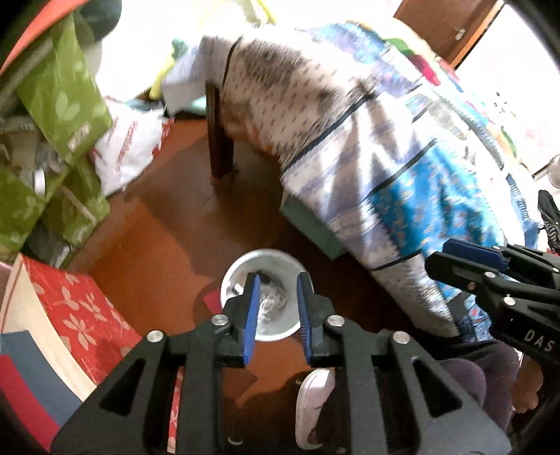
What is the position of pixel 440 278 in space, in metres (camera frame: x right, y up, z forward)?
(0.103, -0.033, 0.107)

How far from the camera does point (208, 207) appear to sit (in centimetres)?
64.0

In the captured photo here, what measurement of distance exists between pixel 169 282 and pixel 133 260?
0.138 m

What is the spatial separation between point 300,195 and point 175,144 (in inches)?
24.52

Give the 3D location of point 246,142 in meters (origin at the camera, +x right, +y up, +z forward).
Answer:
(-0.063, 0.155, 0.376)

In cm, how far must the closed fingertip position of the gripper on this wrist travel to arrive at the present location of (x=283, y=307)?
45.6

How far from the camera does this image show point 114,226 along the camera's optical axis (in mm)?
546

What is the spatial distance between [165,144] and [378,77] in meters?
0.731

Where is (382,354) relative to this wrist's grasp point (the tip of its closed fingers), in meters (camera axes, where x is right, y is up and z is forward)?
(0.038, -0.012, -0.068)

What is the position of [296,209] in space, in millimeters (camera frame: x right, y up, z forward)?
(49, 47, 625)

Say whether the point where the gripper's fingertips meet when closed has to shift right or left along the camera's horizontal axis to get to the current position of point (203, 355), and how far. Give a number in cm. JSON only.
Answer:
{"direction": "left", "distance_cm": 2.5}

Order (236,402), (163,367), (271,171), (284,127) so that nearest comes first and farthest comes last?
(163,367), (284,127), (236,402), (271,171)

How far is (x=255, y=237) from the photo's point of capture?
639 millimetres

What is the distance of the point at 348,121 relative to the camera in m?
0.237

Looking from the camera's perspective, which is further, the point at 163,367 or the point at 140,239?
the point at 140,239

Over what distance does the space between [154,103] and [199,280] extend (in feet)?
2.469

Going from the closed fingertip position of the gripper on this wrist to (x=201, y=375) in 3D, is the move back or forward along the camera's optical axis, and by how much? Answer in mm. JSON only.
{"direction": "back", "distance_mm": 80}

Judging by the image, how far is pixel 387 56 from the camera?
46.8 cm

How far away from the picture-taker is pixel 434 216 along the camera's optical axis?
0.259 metres

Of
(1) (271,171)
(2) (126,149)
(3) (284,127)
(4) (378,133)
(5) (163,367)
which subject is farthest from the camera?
(1) (271,171)

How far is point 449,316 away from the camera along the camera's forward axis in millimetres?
282

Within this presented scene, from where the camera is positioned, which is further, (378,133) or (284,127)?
(284,127)

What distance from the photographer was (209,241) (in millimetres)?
607

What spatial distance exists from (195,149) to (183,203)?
21.8 cm

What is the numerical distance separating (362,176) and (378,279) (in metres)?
0.190

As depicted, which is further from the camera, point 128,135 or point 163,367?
point 128,135

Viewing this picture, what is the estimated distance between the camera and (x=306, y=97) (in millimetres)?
238
